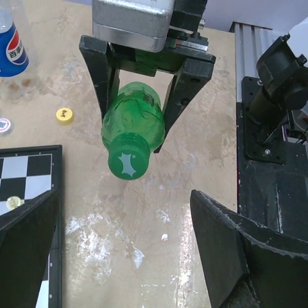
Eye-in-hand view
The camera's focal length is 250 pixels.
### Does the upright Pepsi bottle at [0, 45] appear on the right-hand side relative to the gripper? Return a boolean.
false

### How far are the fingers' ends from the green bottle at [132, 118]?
I estimate 84 mm.

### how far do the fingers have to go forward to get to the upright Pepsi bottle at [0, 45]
Approx. 273 mm.

